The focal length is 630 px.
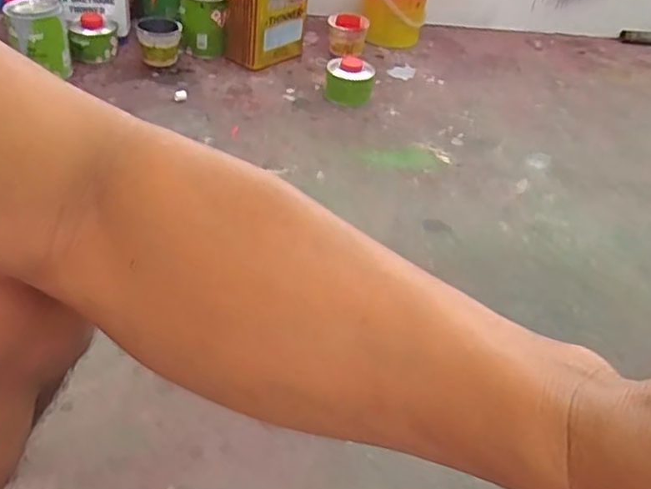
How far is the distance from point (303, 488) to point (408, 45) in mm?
1197

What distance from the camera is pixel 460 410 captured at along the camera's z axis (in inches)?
7.90

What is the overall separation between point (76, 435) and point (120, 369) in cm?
8.7

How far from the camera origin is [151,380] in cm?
72.0

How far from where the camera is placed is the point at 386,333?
21.1 centimetres

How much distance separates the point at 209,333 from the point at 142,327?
32mm

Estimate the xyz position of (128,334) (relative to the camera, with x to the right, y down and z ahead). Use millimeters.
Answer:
(-79, 36, 251)

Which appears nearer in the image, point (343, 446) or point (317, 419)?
point (317, 419)

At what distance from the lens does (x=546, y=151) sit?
4.026ft

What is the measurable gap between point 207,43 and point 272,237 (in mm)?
1231

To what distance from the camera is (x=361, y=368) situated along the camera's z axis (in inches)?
8.28

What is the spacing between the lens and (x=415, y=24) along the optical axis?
1495mm

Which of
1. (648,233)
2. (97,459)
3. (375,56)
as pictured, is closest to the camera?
(97,459)

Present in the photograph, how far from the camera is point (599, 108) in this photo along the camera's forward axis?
4.645ft

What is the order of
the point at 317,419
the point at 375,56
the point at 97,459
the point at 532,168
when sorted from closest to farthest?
the point at 317,419, the point at 97,459, the point at 532,168, the point at 375,56

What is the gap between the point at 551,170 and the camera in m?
1.171

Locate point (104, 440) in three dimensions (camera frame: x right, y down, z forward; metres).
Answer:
(-0.234, 0.207, 0.661)

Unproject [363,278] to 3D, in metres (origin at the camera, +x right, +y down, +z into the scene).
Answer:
(0.013, 0.012, 0.225)

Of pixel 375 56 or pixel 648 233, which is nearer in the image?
pixel 648 233

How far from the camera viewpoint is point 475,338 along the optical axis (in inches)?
8.17

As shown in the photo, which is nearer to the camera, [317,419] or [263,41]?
[317,419]

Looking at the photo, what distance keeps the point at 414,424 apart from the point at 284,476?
48.2 centimetres

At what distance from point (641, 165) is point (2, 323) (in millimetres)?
1249
